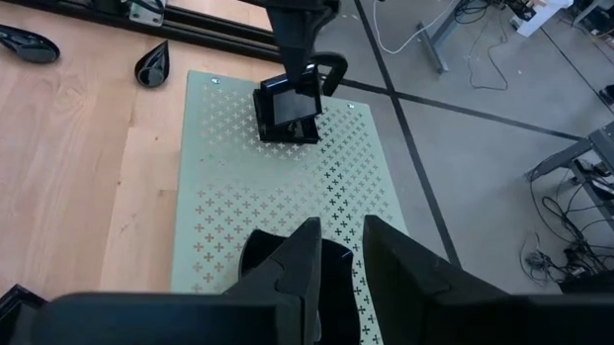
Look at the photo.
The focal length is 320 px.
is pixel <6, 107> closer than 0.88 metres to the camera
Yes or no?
yes
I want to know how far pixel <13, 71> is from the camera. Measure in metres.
Close to 0.434 metres.
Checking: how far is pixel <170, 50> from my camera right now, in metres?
Looks like 0.561 metres.
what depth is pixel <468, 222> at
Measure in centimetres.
Roughly 186.8 centimetres.
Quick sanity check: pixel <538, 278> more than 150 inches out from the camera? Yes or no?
no
